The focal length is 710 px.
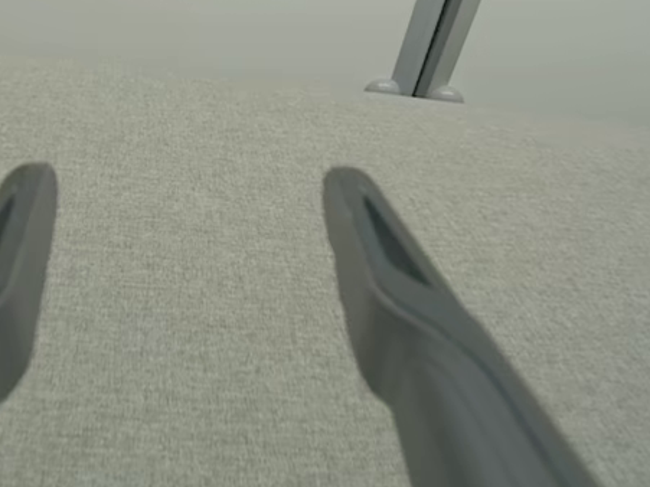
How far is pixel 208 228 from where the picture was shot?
294 millimetres

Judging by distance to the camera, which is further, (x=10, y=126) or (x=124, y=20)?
(x=124, y=20)

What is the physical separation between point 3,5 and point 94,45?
0.328 ft

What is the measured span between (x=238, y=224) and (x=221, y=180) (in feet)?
0.113

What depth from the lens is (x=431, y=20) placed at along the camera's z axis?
73.0cm

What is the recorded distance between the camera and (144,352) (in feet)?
0.776

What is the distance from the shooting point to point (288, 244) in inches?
11.77

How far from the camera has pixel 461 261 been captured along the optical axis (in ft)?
1.036

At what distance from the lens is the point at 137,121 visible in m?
0.354

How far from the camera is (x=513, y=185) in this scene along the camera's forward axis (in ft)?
1.241

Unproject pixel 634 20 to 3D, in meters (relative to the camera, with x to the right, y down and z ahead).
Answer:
(0.321, -0.234, 0.762)

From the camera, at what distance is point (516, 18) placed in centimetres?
74.4

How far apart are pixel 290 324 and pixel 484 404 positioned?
0.193 m

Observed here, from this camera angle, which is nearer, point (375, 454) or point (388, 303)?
point (388, 303)

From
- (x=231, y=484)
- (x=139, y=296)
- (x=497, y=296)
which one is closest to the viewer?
(x=231, y=484)

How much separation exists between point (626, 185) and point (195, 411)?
0.279m

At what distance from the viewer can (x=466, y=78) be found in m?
0.784

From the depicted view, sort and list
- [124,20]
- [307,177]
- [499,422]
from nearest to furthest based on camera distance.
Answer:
[499,422] → [307,177] → [124,20]

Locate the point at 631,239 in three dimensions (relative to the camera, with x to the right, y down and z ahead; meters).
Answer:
(0.141, -0.004, 0.355)

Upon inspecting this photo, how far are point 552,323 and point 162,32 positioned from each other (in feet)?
1.747

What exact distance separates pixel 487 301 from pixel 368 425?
85mm

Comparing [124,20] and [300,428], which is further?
[124,20]

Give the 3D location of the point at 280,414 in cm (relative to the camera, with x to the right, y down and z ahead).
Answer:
(-1.4, 5.3, 23.3)
